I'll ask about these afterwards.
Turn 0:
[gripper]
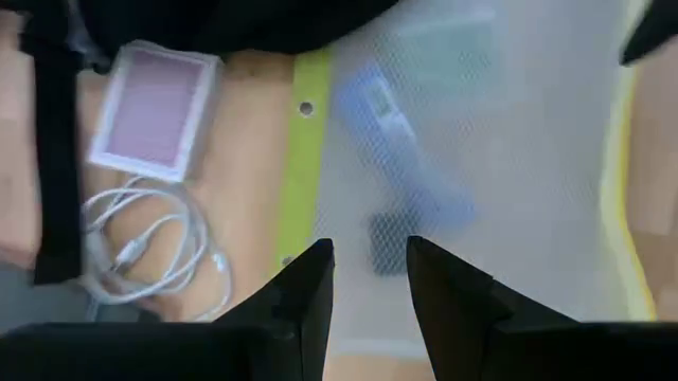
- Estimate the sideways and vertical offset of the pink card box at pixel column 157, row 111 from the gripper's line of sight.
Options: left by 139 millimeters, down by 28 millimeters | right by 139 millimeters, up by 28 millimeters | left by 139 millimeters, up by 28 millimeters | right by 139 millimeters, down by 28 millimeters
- left by 139 millimeters, up by 28 millimeters
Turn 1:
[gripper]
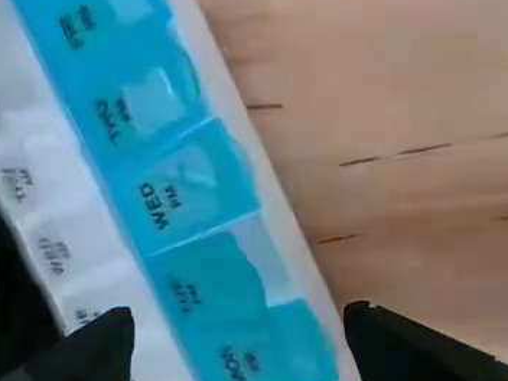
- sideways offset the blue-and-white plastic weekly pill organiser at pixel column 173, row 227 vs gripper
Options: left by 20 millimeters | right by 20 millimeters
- left by 20 millimeters
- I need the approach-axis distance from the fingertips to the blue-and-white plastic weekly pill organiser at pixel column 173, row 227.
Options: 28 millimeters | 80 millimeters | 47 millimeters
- 47 millimeters
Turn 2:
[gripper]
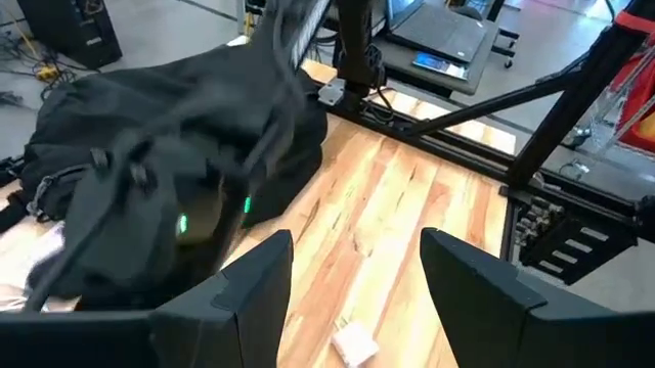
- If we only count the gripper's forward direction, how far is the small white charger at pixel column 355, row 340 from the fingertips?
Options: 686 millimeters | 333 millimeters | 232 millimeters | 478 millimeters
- 232 millimeters
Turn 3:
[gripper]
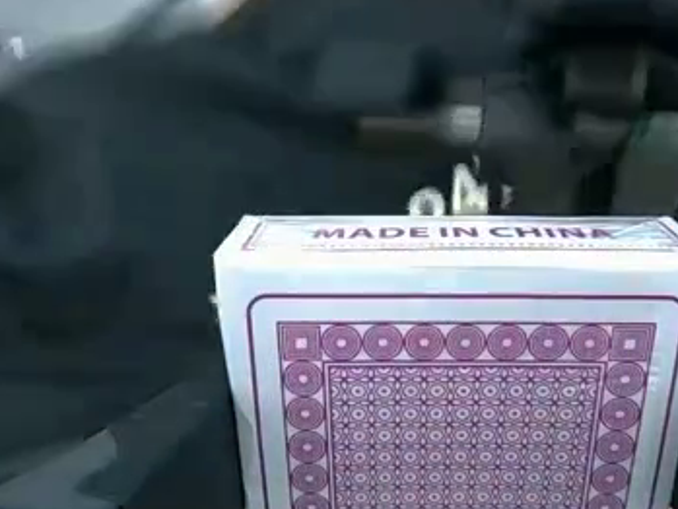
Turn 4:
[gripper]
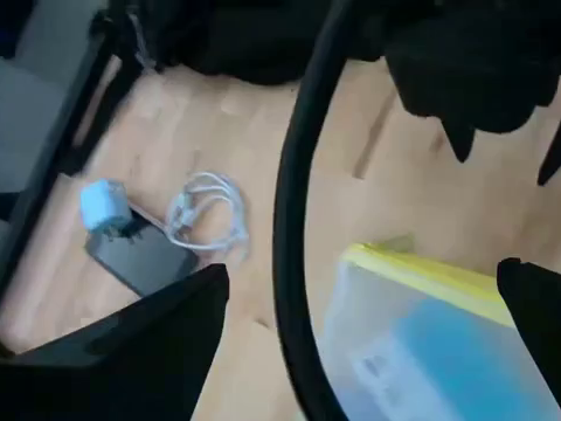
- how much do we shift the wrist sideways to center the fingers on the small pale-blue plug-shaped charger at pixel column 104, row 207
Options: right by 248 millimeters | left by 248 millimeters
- left by 248 millimeters
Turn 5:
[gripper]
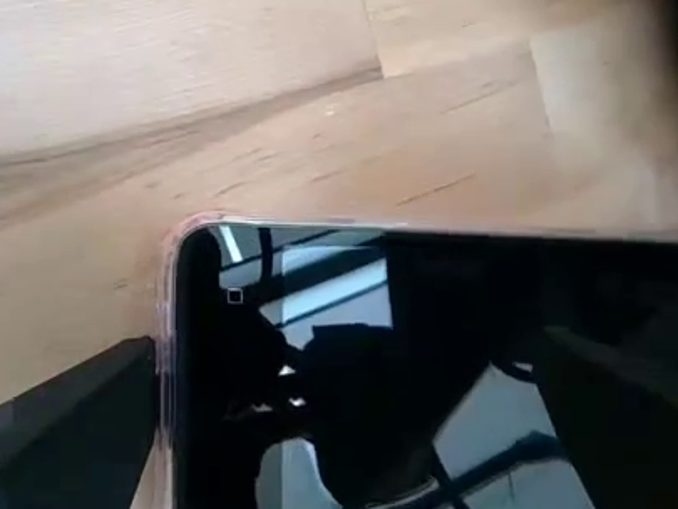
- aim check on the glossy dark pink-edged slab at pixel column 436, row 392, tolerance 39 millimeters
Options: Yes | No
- Yes
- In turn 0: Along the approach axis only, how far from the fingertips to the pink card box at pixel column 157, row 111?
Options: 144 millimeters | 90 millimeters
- 144 millimeters
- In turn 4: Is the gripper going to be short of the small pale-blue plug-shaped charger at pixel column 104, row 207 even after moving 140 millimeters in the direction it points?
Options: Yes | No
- Yes
